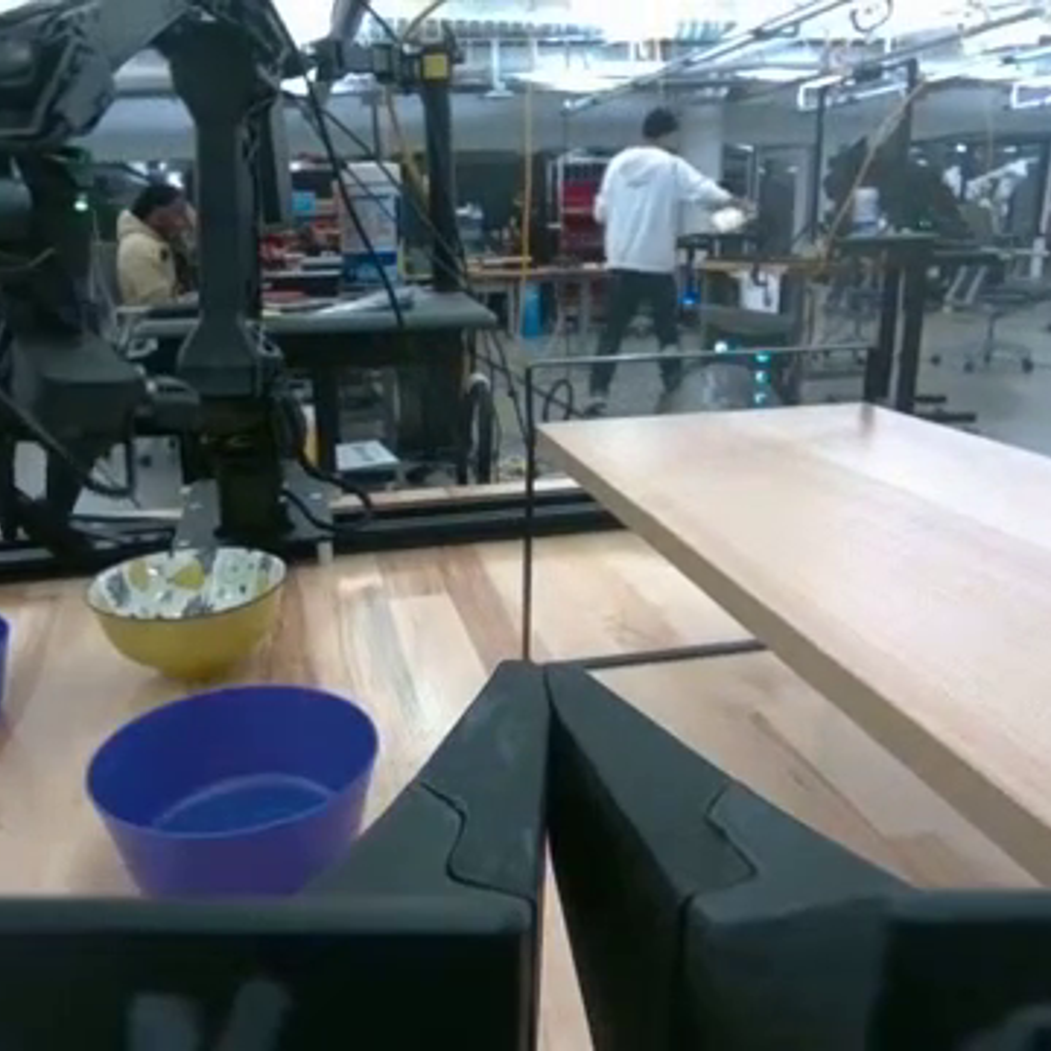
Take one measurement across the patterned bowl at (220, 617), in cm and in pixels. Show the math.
Physical size ≈ 10.2 cm
Edge pixels: (94, 614), (275, 614)
Size in the image = 275 - 94 = 181 px
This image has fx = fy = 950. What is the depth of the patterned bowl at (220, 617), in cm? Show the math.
Depth = focal length · physical size / size in the image = 950 · 10.2 / 181 = 53.5 cm
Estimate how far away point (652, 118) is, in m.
3.832
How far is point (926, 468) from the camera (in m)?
0.392
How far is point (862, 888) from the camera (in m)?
0.057
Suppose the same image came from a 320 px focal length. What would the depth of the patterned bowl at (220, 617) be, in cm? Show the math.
Depth = focal length · physical size / size in the image = 320 · 10.2 / 181 = 18.0 cm
